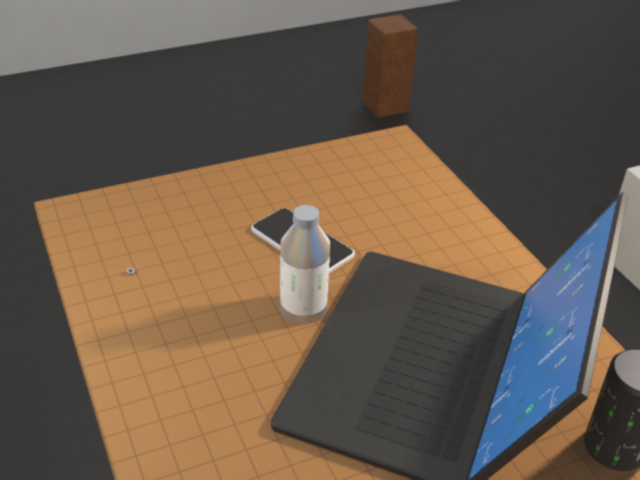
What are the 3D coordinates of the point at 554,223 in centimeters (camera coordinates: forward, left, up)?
(281.4, -77.6, 5.5)

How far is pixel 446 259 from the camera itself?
116.3 centimetres

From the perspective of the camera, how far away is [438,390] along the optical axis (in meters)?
0.961

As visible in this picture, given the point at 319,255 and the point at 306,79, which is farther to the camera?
the point at 306,79

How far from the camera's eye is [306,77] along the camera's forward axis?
139.68 inches

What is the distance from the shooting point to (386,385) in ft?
3.164

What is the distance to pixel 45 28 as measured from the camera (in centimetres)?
343.6

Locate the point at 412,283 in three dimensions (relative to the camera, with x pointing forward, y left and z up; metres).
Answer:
(1.104, -0.120, -0.056)

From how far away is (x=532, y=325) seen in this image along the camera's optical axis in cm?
97.4

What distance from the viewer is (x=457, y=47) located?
12.516 feet

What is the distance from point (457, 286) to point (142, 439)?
0.443 metres

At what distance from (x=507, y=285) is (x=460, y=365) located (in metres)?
0.179

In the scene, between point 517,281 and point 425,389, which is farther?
point 517,281

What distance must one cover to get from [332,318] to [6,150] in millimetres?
2337

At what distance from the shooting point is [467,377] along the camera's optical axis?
0.979 meters

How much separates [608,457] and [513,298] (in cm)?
25.6

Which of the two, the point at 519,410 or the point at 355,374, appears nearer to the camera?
the point at 519,410
